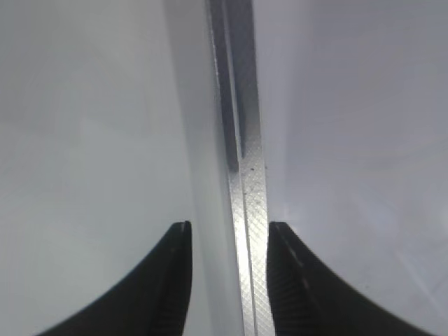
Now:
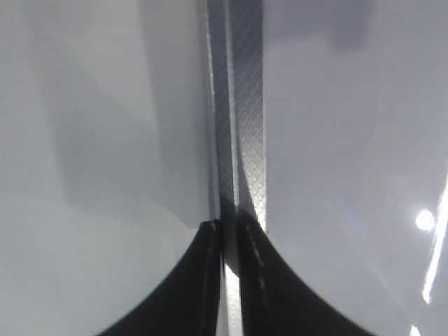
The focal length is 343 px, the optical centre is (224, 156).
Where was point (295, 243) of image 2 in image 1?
[291, 178]
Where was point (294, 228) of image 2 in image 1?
[289, 166]
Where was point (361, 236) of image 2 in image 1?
[347, 176]
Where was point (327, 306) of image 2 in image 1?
on the gripper
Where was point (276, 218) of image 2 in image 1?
[275, 156]
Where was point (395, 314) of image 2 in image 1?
[382, 252]
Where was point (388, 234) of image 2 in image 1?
[370, 175]
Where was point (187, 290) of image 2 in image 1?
on the gripper
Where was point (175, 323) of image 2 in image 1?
on the gripper
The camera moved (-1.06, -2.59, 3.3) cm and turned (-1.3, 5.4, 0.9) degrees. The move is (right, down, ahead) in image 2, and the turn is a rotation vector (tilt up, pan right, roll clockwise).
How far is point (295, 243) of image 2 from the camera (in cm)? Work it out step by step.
In image 1: (291, 178)
Lens distortion: small
Corrected for the turn = (291, 178) rotated by (1.3, -5.4, -0.9) degrees = (258, 169)
Shift in y = 169 − 243 = -74 px
Pixels from centre = 169 − 156 = 13 px
Depth = (focal length × move down − pixels from centre × move ahead) ÷ shift = (343 × (-2.59) − 13 × 3.3) ÷ (-74) = (-888.37 − 42.9) ÷ (-74) = -931.27 ÷ (-74) = 12.6 cm
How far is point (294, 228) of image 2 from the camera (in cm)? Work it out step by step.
In image 1: (289, 166)
Lens distortion: small
Corrected for the turn = (289, 166) rotated by (1.3, -5.4, -0.9) degrees = (256, 157)
Shift in y = 157 − 228 = -71 px
Pixels from centre = 157 − 156 = 1 px
Depth = (focal length × move down − pixels from centre × move ahead) ÷ shift = (343 × (-2.59) − 1 × 3.3) ÷ (-71) = (-888.37 − 3.3) ÷ (-71) = -891.67 ÷ (-71) = 12.6 cm
